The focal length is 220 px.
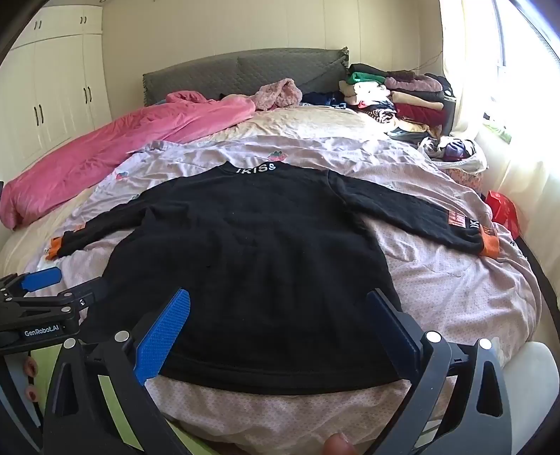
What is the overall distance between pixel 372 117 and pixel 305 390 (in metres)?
1.721

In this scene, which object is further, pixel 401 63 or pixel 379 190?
pixel 401 63

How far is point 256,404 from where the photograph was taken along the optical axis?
0.520 ft

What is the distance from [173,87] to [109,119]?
1160 mm

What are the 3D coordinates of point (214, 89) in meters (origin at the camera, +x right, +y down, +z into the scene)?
(-0.632, -1.356, 1.749)

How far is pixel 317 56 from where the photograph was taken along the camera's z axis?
5.187 feet

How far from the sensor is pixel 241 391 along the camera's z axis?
6.56 inches

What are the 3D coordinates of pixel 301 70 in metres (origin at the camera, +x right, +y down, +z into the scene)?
(0.211, -1.484, 1.652)

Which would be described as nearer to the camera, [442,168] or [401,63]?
[442,168]

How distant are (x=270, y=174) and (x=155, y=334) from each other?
43.8cm

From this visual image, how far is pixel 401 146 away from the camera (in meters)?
0.661

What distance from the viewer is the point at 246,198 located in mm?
406

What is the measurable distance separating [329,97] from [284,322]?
195.6 cm

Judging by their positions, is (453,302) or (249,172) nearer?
(453,302)

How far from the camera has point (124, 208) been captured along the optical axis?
394 mm

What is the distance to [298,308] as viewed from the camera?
0.220 metres

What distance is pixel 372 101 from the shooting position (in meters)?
1.377

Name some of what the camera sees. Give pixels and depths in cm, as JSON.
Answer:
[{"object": "bundled quilt", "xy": [113, 154], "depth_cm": 70.7}, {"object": "headboard", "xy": [241, 74], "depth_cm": 168.6}, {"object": "bed", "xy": [456, 302], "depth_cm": 19.5}]
